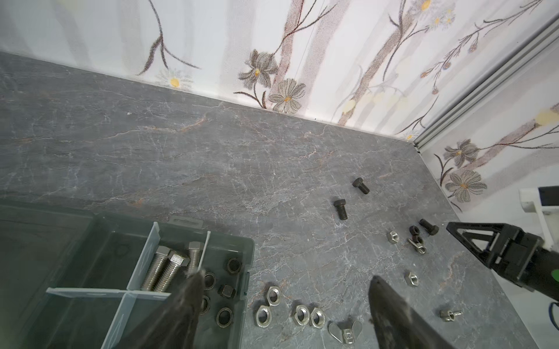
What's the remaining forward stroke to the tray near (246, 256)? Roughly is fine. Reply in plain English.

It's 147mm.

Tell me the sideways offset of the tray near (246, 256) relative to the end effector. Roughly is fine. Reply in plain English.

Around 56mm to the left.

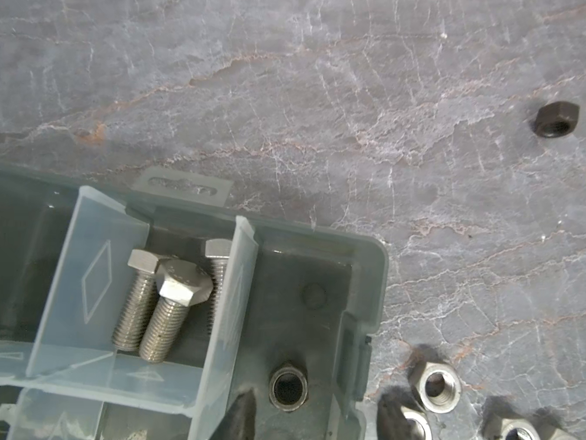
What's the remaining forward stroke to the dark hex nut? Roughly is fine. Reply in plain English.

It's 49mm.

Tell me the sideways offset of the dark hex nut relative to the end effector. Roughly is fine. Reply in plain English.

Around 13mm to the left.

